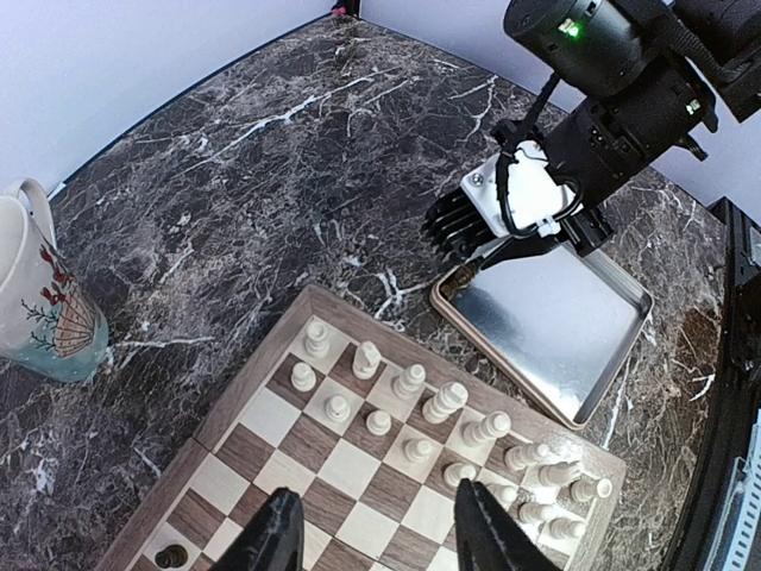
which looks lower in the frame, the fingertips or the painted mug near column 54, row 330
the fingertips
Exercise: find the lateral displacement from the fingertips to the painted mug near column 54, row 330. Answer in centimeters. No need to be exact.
21 to the left
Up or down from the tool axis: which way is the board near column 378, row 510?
down
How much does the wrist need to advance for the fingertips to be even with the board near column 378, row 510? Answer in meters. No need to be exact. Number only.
0.09
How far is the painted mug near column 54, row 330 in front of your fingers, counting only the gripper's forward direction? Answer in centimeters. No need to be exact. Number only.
12
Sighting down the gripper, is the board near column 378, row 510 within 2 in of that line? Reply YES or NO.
NO
